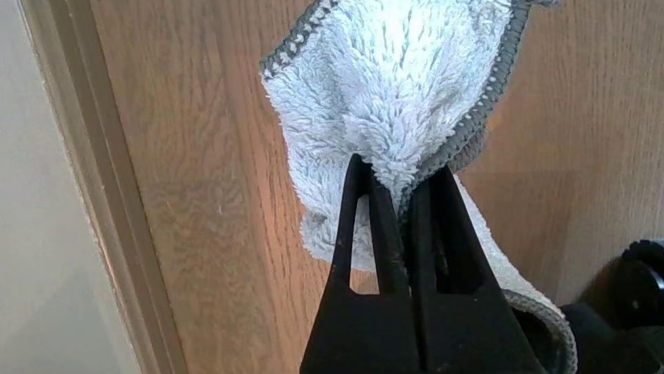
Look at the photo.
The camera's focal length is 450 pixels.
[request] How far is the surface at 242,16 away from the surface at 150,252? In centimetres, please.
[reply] I get 29.5 cm.
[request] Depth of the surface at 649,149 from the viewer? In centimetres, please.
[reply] 47.7 cm, roughly.
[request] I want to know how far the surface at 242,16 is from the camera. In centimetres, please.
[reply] 44.0 cm or so.
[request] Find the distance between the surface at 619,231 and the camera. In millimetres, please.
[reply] 523 mm from the camera.
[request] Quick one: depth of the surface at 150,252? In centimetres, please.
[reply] Its depth is about 54.4 cm.
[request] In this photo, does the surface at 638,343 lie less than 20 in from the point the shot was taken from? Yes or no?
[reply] Yes
